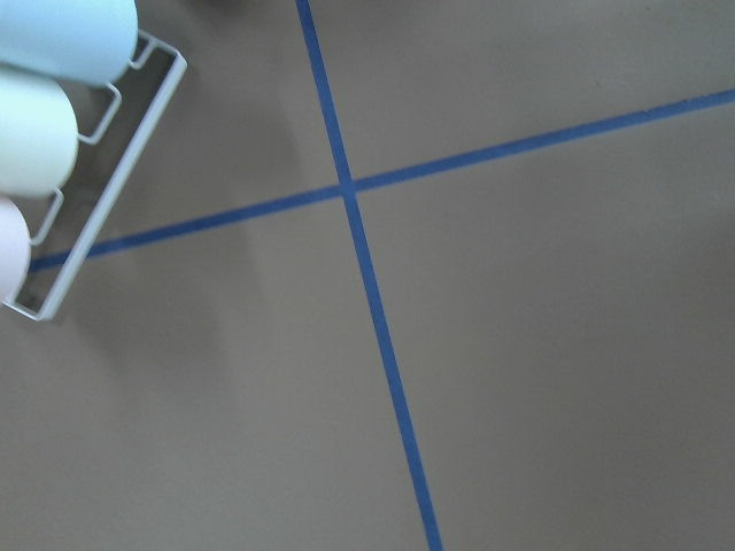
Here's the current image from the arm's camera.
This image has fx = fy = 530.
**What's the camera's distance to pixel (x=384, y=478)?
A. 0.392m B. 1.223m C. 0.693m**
A.

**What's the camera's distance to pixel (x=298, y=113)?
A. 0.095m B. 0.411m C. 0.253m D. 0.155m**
B.

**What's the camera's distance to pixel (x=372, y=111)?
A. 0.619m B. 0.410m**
B.

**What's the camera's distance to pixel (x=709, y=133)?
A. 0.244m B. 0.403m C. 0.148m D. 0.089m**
B.

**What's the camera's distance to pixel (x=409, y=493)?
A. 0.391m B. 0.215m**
A.

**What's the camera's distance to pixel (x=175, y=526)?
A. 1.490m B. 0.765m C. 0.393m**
C.

